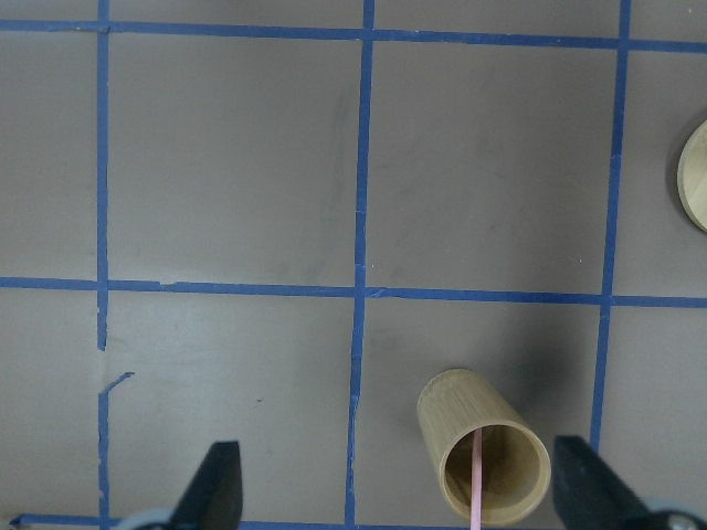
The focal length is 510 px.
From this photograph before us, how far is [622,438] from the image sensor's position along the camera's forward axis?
0.51 m

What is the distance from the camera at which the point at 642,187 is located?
1.591ft

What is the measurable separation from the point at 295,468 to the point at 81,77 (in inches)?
16.61

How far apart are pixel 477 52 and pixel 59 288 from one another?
0.45 meters

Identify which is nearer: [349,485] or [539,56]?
[539,56]

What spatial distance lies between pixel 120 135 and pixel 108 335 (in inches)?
7.46

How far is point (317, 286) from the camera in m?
0.49

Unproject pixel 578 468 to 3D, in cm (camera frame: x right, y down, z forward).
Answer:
(5.6, 5.1, 12.9)

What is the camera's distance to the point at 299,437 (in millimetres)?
503

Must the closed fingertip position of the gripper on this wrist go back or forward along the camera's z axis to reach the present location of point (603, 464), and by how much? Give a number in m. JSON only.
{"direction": "back", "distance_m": 0.033}

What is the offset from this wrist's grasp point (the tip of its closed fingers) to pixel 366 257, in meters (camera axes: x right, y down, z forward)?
(-0.002, -0.065, 0.329)

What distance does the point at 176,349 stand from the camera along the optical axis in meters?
0.49

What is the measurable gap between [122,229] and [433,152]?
0.989ft

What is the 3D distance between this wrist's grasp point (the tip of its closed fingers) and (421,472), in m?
0.38

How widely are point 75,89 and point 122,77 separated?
4.5cm

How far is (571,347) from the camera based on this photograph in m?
0.50

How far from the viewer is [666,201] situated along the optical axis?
0.49 m

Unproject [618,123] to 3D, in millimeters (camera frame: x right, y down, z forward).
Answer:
(245, -133, 479)

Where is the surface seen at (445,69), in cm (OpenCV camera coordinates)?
(8.3, -18.1, 47.4)

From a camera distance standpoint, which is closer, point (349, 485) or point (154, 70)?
point (154, 70)

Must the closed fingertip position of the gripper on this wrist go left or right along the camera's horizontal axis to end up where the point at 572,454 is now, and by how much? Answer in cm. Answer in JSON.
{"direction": "right", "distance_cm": 4.5}

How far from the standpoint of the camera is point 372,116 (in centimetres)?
47.7

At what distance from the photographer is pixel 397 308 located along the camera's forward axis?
0.49m

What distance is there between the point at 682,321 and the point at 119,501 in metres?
0.58
